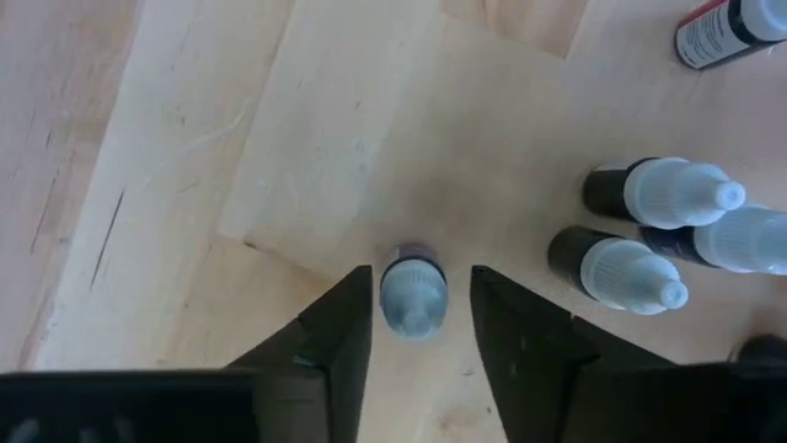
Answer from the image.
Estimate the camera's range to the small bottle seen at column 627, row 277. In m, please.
0.091 meters.

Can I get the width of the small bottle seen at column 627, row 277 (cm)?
1.7 centimeters.

